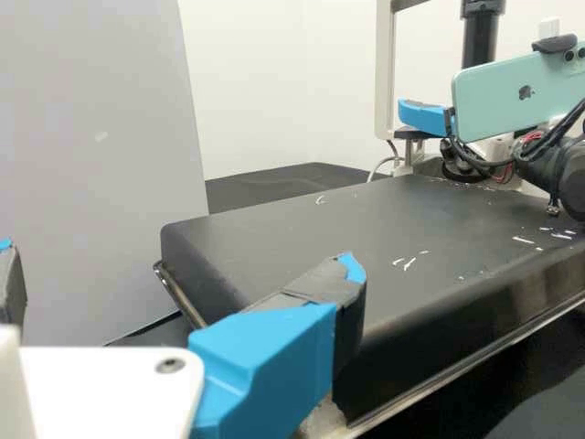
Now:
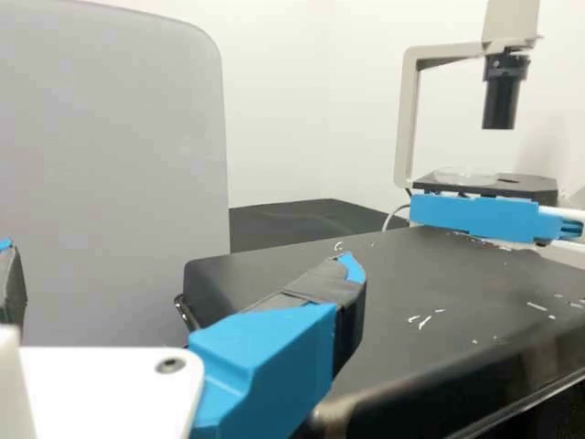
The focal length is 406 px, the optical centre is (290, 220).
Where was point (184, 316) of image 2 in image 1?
[164, 281]
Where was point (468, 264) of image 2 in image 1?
[452, 207]
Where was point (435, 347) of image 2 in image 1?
[421, 286]
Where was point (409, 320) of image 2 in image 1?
[394, 263]
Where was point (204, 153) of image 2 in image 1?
[170, 110]
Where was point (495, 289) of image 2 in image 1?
[481, 227]
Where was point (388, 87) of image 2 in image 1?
[364, 38]
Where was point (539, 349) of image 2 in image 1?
[527, 281]
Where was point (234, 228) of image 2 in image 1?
[216, 196]
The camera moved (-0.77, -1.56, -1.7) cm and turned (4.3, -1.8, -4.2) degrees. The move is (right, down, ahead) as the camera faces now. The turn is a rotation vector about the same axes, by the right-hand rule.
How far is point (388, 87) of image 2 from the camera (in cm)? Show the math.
Match in image 1: (364, 38)
Lens distortion: small
Without the rotation = (364, 38) rotated by (-4.3, 1.8, 4.2) degrees = (387, 79)
Disparity in y = 79 - 87 = -8 px, too small to triangulate
Depth ≈ 122.3 cm
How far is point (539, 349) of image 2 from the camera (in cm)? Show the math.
Match in image 1: (527, 281)
Lens distortion: too large to triangulate
Depth ≈ 29.6 cm
